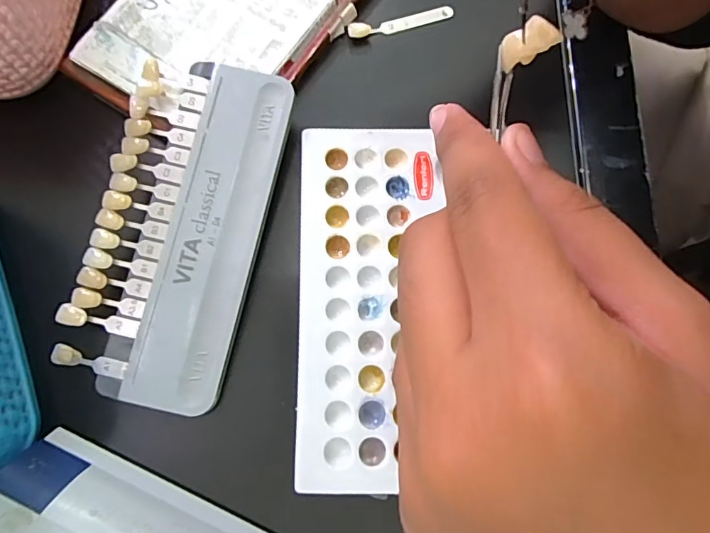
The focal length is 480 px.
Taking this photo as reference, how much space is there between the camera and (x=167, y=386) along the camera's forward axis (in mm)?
190

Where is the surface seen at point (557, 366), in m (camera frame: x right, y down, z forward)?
(0.031, 0.015, 0.072)

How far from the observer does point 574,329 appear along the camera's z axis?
75 mm

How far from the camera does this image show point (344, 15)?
23.7 cm

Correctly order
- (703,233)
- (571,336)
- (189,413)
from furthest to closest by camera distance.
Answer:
1. (703,233)
2. (189,413)
3. (571,336)

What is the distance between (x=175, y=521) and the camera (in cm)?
17.1

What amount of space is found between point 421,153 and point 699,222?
27.3 cm

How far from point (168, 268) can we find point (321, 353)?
0.238ft

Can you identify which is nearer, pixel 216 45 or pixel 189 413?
pixel 189 413

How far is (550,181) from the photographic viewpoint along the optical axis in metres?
0.108

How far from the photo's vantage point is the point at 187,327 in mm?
193

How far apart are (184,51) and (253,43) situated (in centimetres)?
3.2

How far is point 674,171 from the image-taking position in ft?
1.204

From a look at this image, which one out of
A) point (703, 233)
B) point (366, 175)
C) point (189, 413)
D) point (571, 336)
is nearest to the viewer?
point (571, 336)

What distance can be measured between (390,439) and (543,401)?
122 millimetres

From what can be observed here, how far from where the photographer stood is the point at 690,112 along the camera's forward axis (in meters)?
0.359

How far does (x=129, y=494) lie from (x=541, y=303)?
0.168 metres

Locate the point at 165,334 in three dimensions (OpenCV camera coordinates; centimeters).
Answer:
(-7.7, 2.7, 19.3)

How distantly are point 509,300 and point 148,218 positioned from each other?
169mm

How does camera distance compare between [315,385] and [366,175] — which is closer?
[315,385]

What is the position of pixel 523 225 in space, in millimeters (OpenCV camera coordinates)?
(31, -8, 89)

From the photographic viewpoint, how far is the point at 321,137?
21.5cm

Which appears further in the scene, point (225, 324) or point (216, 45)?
point (216, 45)
